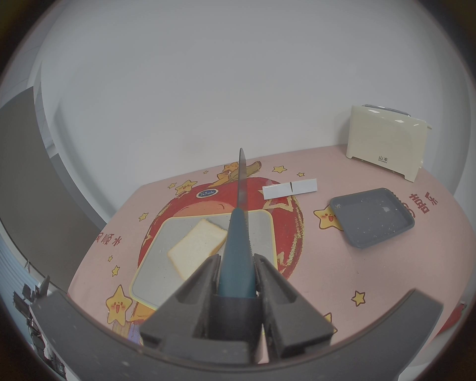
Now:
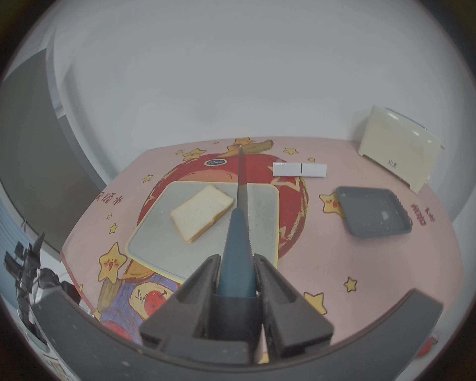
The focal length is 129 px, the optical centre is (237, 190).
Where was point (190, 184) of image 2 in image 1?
[184, 220]
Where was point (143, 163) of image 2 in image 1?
[137, 201]
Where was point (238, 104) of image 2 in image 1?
[221, 131]
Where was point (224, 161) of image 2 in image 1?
[216, 191]
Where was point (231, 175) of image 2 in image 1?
[223, 205]
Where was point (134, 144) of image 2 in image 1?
[128, 181]
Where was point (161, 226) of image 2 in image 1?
[161, 267]
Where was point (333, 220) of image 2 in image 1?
[332, 235]
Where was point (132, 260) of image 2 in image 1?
[138, 303]
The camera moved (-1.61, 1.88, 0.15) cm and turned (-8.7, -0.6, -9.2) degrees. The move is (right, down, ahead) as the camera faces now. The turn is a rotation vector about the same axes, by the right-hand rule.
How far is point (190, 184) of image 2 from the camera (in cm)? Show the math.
Match in image 1: (184, 220)
Lens distortion: small
Without the rotation = (184, 220) rotated by (8.7, 0.6, 9.2) degrees = (184, 191)
Disparity in y = 191 - 184 = 7 px, too small to triangulate
Depth by eye ≈ 28.6 cm
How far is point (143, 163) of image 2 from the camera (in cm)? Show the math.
Match in image 1: (137, 201)
Lens distortion: too large to triangulate
Depth by eye ≈ 43.8 cm
